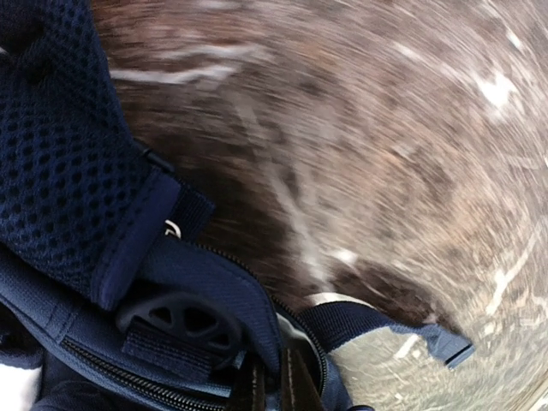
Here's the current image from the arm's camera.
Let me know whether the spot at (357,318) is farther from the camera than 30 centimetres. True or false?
false
